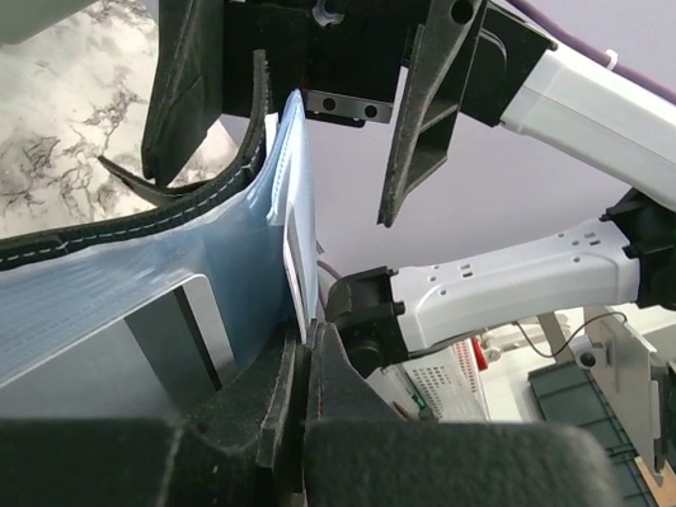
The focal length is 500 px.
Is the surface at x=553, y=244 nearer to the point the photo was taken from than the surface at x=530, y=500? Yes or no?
no
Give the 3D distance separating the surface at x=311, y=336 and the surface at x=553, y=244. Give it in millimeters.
approx 345 mm
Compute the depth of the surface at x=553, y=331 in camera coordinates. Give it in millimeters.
Roughly 825 mm from the viewpoint.
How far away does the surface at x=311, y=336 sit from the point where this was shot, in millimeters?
Maybe 134 mm.
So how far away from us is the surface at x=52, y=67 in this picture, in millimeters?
Depth: 387 mm.
